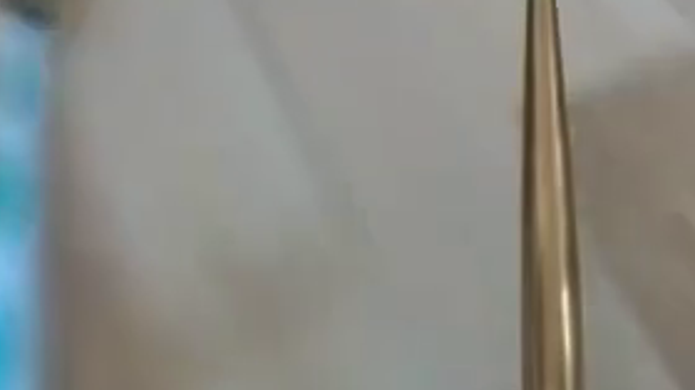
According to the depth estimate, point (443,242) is 16.1 centimeters from the camera.
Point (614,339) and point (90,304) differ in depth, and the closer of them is point (614,339).
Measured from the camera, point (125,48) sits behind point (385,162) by 2.7 centimeters.
